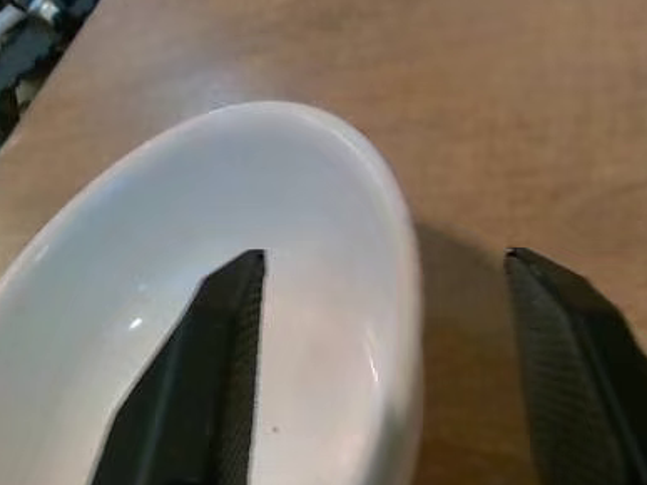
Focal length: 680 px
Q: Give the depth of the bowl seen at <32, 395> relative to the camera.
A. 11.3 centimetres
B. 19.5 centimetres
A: B. 19.5 centimetres
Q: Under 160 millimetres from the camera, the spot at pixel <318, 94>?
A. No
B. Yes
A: A. No
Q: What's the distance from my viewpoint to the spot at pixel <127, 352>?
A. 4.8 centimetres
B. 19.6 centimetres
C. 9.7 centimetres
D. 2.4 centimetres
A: B. 19.6 centimetres
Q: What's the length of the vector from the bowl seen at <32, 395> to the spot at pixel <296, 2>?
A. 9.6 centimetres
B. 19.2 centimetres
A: B. 19.2 centimetres
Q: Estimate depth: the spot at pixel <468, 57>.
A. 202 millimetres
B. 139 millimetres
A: A. 202 millimetres
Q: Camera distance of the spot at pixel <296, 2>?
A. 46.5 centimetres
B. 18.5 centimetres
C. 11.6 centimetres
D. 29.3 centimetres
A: D. 29.3 centimetres
